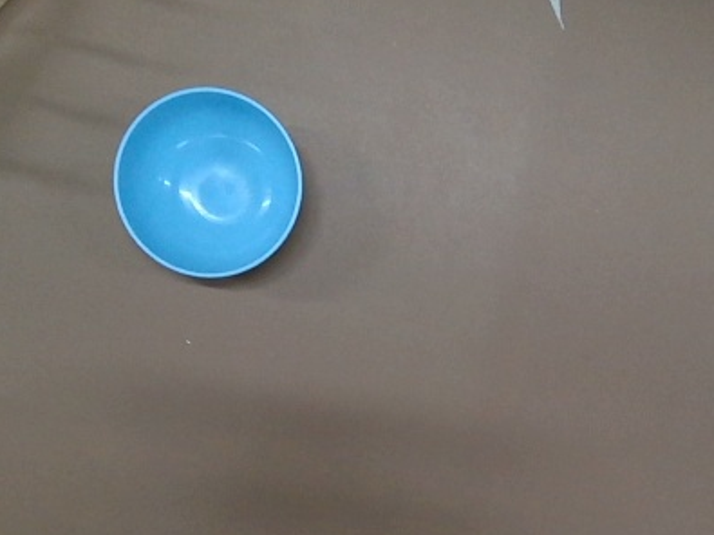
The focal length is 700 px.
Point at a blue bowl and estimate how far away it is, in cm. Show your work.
Location: (208, 176)
Endpoints: (207, 87), (207, 277)
Size in the image = 277 - 87 = 190 px
True size: about 13.6 cm
Distance from the camera = focal length * true size / size in the image = 700 * 13.6 / 190 = 50.1 cm
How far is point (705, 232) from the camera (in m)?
0.57
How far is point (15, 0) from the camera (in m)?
0.53
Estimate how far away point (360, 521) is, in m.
0.58
